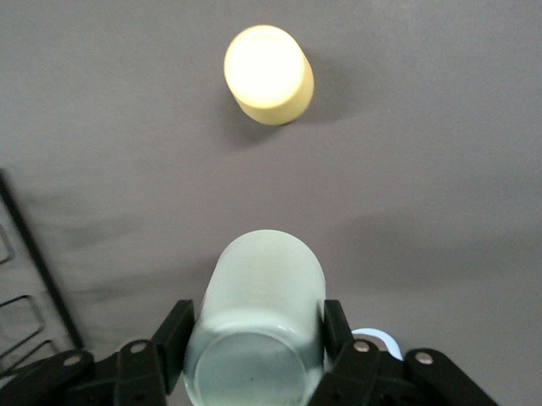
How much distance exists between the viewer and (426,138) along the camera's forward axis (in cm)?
31.4

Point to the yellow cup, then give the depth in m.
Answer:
(268, 74), 0.229 m

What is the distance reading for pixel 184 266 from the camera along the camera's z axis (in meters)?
0.356

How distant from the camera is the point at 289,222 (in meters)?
0.339

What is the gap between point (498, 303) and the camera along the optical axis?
1.133ft

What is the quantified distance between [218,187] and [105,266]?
159 millimetres

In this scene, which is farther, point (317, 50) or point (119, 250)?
point (119, 250)

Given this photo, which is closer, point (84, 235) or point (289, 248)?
point (289, 248)

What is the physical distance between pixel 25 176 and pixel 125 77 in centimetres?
15.4

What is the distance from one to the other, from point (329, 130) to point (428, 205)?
0.125 meters

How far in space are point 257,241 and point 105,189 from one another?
0.769 ft

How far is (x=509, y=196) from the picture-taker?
1.054 ft

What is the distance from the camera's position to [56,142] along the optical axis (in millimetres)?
336

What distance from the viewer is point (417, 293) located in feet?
1.141

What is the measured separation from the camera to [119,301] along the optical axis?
14.55 inches

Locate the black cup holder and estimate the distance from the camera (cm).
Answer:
(40, 263), 36.2 cm

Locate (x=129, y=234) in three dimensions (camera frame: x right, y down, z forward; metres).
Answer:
(-0.156, 0.033, 0.352)

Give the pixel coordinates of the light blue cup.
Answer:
(376, 338)

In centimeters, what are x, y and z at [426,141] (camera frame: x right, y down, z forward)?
(14.8, -6.1, 31.5)

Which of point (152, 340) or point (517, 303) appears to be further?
point (517, 303)

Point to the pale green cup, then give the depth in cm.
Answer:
(258,287), 14.0 cm
